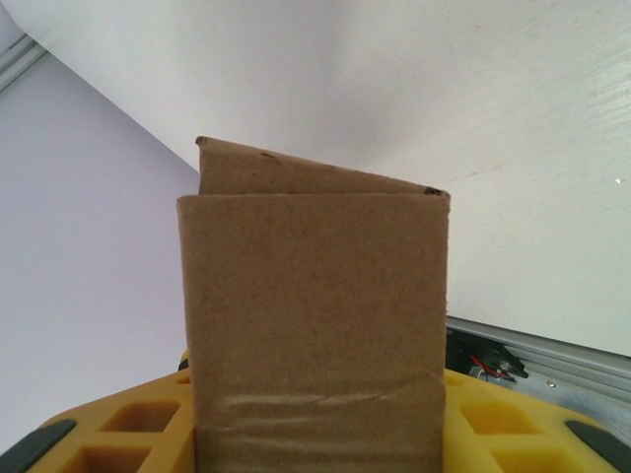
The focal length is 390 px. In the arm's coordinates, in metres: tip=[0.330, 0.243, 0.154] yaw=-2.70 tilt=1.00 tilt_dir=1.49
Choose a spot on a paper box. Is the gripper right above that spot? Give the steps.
Paper box: pixel (314, 296)
Where the gripper would land: (573, 28)
Offset right in the image ~ -0.010 m
Offset up in the image ~ 0.038 m (measured in the arm's xy plane; from this camera angle, the point appears below the landing spot)
Image right, in the arm's axes = (cos(yaw), sin(yaw)) = (cos(-2.70), sin(-2.70)) = (-0.904, -0.427)
Image up, in the arm's axes = (-sin(yaw), cos(yaw)) = (0.427, -0.904)
Move = offset right * image right + offset up * image up = -0.010 * (-0.904, -0.427) + 0.038 * (0.427, -0.904) = (0.025, -0.030) m
Goal = tip + move = (0.330, 0.243) + (0.025, -0.030) = (0.355, 0.213) m
Length of the move = sqrt(0.025**2 + (-0.030)**2) = 0.039 m
Lined up (within 0.02 m)? 0.039 >= 0.02, so no
